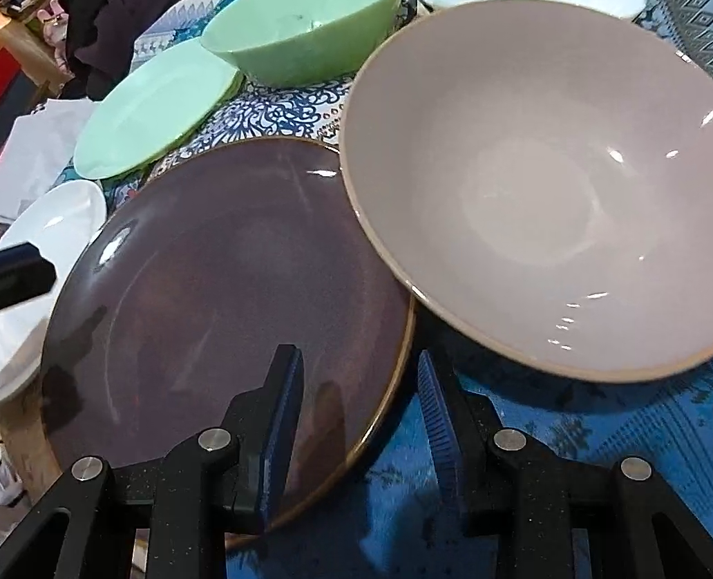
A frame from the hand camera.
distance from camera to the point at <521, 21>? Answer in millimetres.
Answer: 146 mm
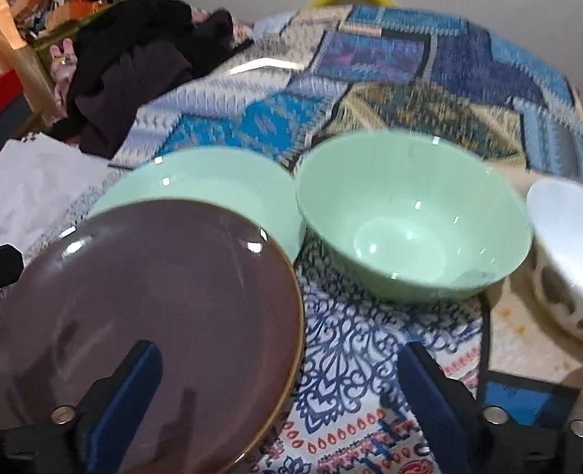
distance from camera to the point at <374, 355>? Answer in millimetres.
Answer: 156 mm
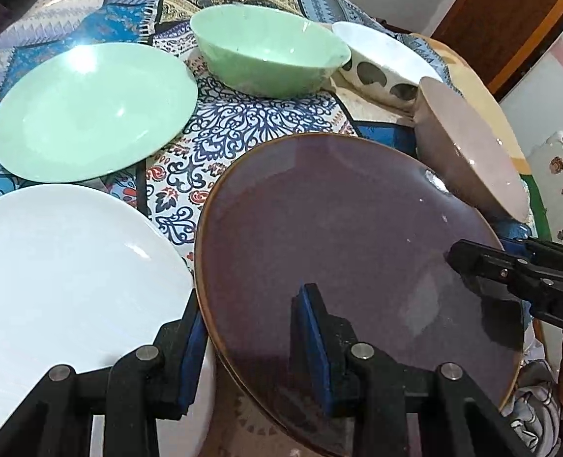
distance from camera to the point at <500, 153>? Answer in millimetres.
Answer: 259 mm
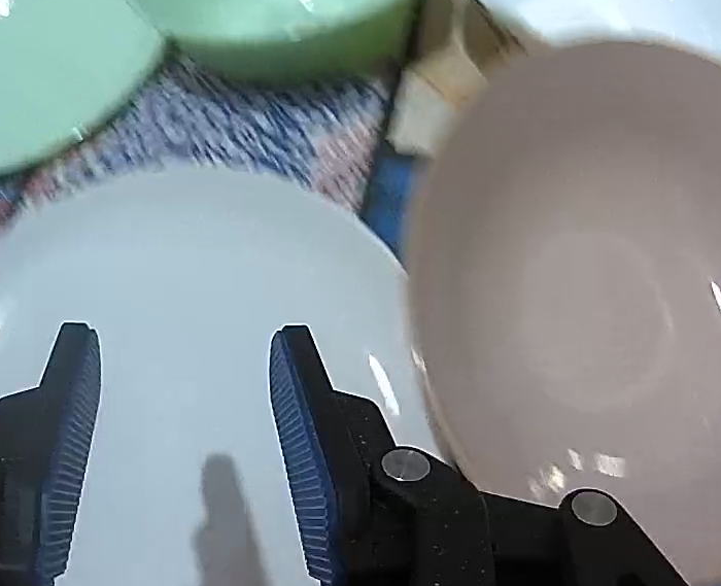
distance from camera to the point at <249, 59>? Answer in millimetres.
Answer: 231 mm
